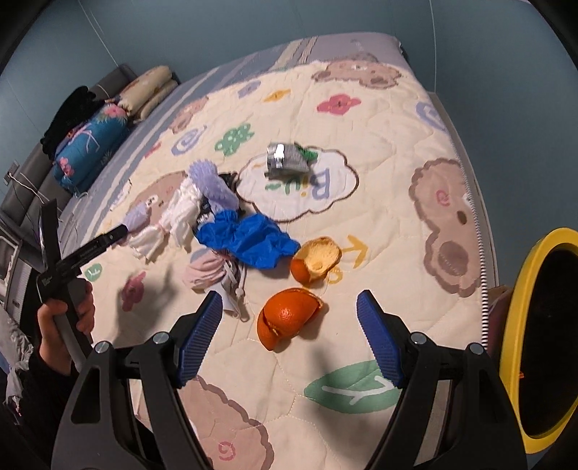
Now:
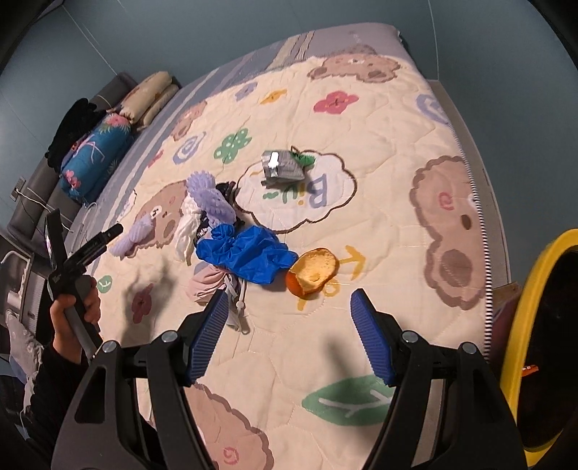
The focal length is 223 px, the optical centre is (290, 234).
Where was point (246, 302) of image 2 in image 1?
[246, 289]
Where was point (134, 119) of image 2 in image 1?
[131, 111]
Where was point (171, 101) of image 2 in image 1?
[170, 96]
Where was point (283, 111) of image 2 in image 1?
[286, 110]
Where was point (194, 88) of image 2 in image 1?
[194, 84]
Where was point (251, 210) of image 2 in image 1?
[253, 200]
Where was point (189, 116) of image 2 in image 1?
[190, 110]
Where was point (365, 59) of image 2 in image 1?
[368, 66]
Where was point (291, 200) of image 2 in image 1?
[294, 191]
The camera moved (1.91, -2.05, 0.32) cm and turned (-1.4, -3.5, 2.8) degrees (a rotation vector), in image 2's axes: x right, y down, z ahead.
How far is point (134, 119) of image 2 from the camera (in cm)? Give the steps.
In image 1: (131, 111)
Lens distortion: too large to triangulate
Depth ≈ 115.9 cm
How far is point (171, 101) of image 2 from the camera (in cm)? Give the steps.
In image 1: (170, 96)
Lens distortion: too large to triangulate
Depth ≈ 133.5 cm
